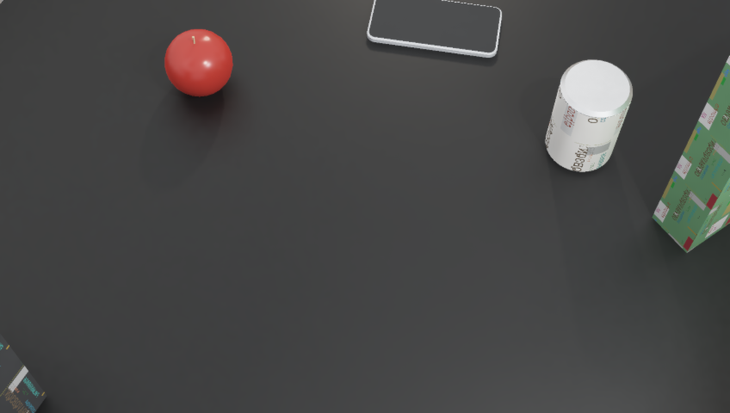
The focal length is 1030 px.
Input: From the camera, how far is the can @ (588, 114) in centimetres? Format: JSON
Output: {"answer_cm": 104.1}
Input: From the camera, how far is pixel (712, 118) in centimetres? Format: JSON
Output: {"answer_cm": 93.1}
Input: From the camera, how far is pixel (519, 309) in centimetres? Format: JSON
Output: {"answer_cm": 104.8}
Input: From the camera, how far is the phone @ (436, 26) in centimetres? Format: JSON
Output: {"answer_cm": 122.8}
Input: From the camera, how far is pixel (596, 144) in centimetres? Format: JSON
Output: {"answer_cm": 108.1}
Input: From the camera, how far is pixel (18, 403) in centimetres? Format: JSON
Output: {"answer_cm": 95.3}
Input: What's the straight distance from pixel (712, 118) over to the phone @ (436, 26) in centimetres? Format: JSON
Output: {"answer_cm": 39.8}
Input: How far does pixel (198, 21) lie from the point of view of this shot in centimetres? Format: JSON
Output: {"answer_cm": 124.1}
